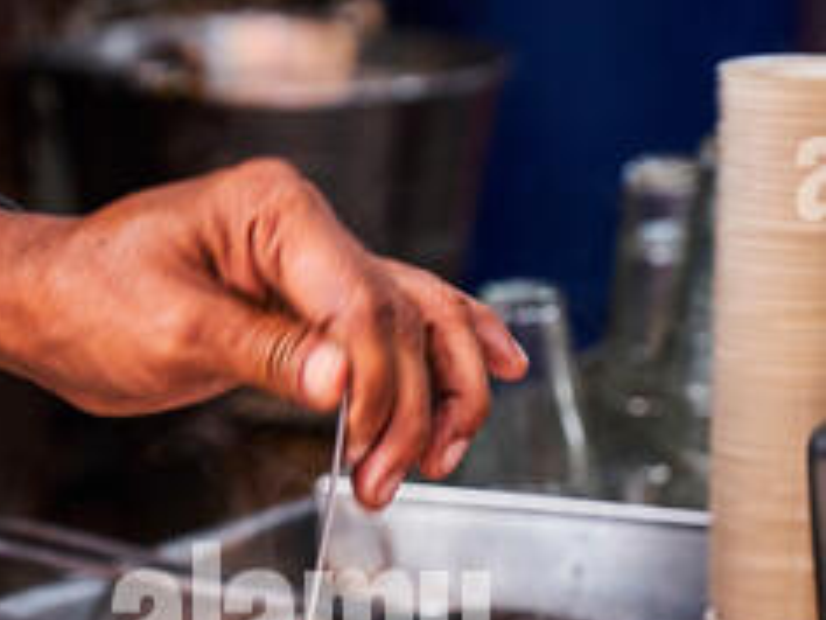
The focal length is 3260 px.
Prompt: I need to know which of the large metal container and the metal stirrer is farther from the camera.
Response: The large metal container.

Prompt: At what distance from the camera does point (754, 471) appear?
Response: That's 39.5 in.

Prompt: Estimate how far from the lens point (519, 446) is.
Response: Estimated at 46.4 in.

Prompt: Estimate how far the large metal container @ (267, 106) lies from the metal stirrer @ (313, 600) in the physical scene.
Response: It comes to 52.3 in.

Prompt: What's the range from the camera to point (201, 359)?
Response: Its depth is about 32.7 in.

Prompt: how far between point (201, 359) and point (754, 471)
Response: Looks like 9.4 in.

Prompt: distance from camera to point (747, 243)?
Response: Roughly 39.0 in.

